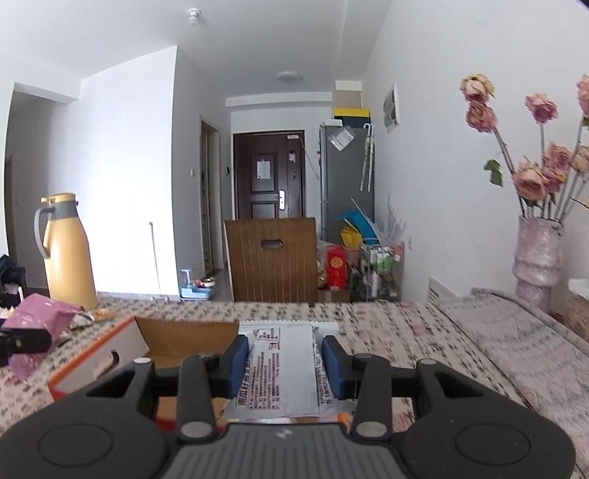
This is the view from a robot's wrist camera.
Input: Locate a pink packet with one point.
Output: <41, 315>
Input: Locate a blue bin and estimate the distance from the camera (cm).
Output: This image doesn't seem to have a blue bin in it.
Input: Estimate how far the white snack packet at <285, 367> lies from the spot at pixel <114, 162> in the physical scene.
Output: Just about 329.1 cm.
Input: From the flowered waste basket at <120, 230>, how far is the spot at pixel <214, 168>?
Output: I don't see the flowered waste basket anywhere in the frame.
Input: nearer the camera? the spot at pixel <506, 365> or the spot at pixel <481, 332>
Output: Looks like the spot at pixel <506, 365>.
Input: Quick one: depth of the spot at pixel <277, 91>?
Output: Maybe 419.2 cm.
